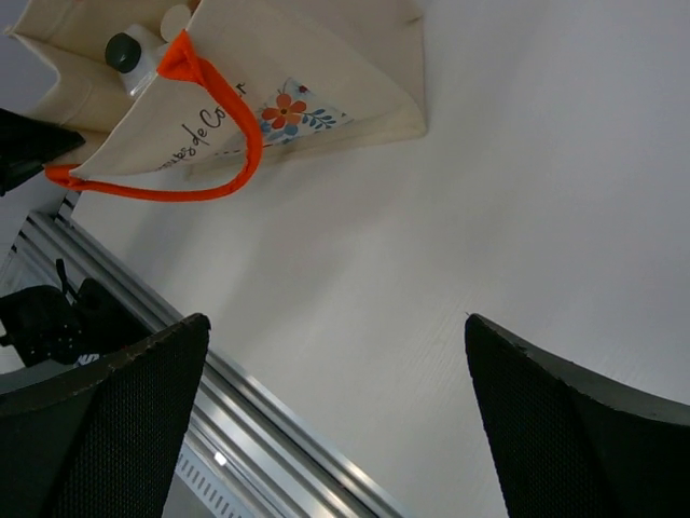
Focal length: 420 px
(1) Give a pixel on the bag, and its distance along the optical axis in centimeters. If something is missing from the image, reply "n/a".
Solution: (314, 65), 33.2 centimetres
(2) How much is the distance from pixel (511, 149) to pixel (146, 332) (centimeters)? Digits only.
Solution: 52.1
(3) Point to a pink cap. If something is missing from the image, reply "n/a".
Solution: n/a
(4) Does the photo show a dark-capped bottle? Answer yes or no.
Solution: Yes
